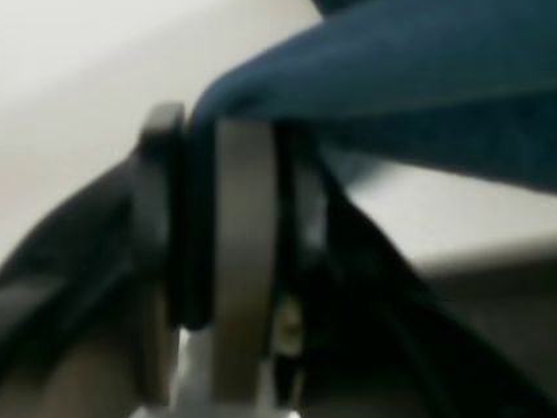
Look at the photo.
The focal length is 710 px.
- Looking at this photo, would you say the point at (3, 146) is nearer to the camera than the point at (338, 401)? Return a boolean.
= False
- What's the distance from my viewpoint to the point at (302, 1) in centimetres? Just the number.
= 17.2
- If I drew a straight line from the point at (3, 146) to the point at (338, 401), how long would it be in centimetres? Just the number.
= 20.4
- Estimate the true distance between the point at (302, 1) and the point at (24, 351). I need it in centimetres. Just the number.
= 12.5
